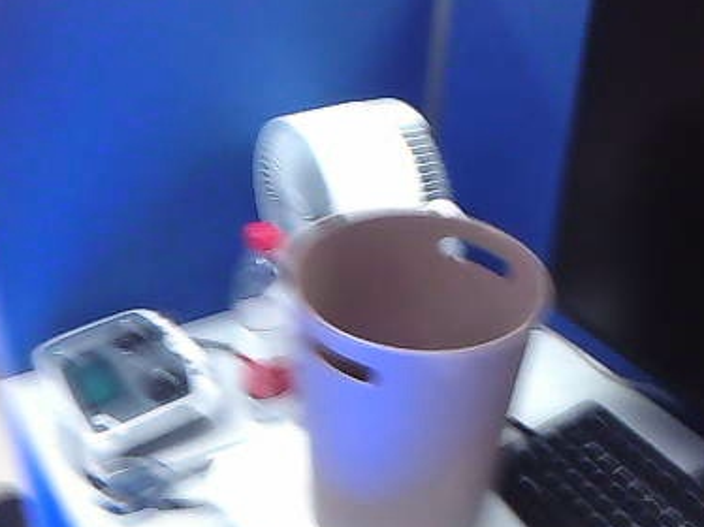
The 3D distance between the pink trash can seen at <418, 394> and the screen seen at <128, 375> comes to 45 centimeters.
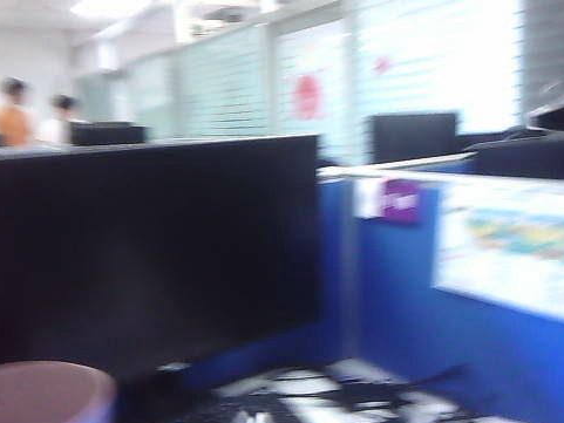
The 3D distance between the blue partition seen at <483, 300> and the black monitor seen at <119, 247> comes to 64 centimeters.
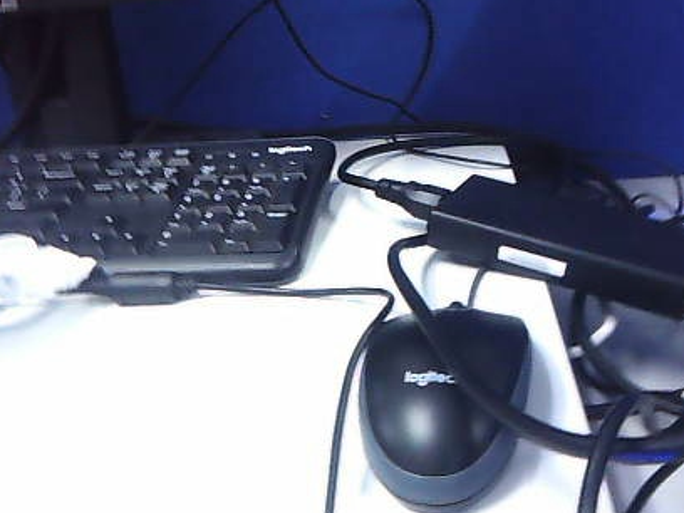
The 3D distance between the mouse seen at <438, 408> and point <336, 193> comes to 27 centimeters.
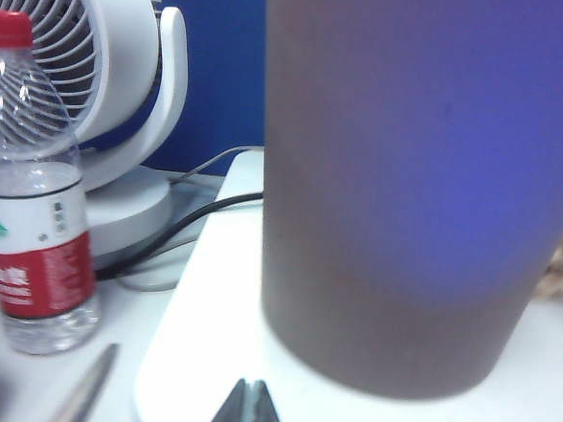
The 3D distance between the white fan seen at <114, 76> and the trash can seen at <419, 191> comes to 27 centimeters.
